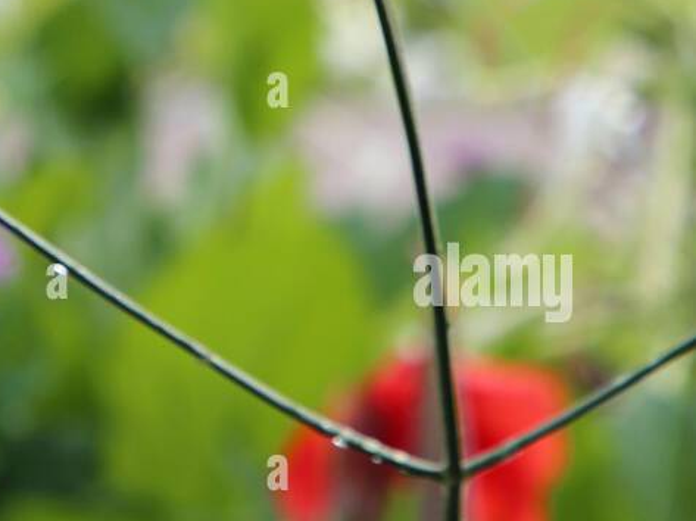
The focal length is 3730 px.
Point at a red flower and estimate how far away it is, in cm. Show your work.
Pixel: (406, 430)
Opposite edges: (287, 455), (565, 452)
Apparent span = √((565 − 287)² + (455 − 452)²) = 278 px
Physical span ≈ 10.0 cm
Depth = focal length × physical span ÷ apparent span = 3730 × 10.0 ÷ 278 = 134.2 cm
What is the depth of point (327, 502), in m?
1.402
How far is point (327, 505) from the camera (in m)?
1.402
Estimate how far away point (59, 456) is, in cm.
154.8
